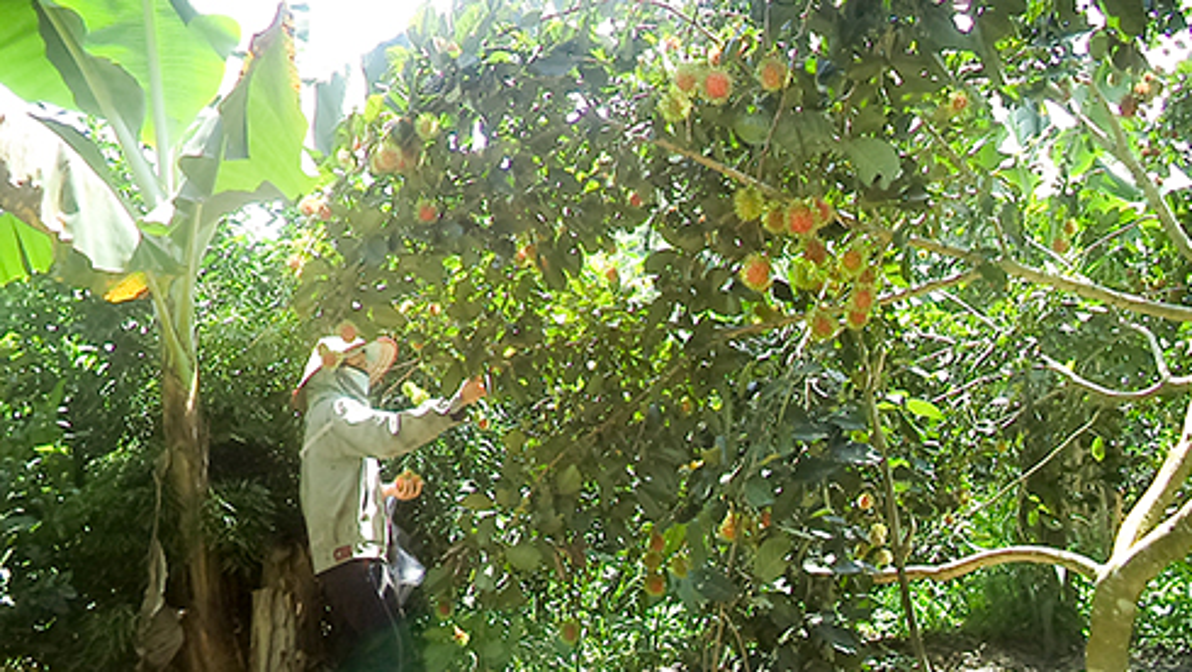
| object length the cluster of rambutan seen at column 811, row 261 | 0.4 meters |
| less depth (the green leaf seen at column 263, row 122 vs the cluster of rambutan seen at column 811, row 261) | the cluster of rambutan |
